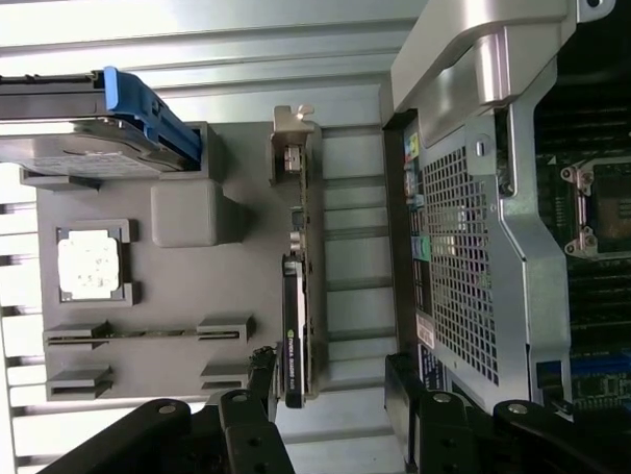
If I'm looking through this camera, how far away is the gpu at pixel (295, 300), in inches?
roughly 9.4 inches

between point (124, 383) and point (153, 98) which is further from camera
point (124, 383)

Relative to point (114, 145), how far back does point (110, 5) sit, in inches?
roughly 4.9 inches

